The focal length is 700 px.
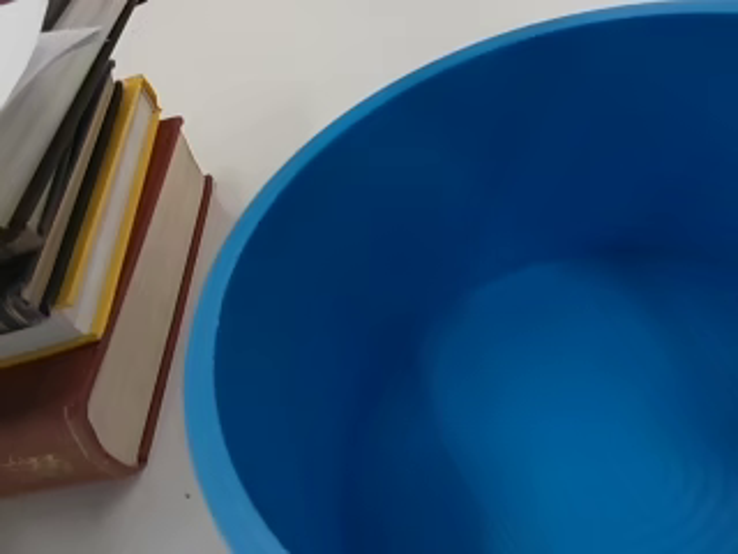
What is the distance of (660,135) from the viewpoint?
0.20 m

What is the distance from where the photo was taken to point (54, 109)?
7.94 inches

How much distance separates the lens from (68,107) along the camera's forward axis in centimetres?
20.7

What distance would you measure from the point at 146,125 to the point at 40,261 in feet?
0.33

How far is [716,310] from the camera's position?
8.63 inches

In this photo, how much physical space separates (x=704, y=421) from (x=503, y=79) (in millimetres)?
111

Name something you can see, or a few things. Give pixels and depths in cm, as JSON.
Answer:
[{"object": "red-brown volume", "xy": [114, 391], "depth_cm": 25.1}]

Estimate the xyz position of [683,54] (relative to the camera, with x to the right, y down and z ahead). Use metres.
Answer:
(0.079, -0.057, 0.180)

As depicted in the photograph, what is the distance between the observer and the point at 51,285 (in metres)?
0.23

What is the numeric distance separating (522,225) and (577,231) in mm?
19

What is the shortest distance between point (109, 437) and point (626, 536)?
6.66 inches

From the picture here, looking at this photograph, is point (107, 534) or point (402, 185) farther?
point (107, 534)

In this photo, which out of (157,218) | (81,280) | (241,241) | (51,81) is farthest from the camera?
(157,218)

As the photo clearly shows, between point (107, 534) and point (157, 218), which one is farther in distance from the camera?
point (157, 218)

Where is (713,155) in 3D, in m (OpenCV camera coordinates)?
(0.096, -0.034, 0.198)

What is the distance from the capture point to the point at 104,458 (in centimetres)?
24.4

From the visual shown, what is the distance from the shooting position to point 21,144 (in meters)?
0.19

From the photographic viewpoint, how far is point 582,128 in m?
0.20
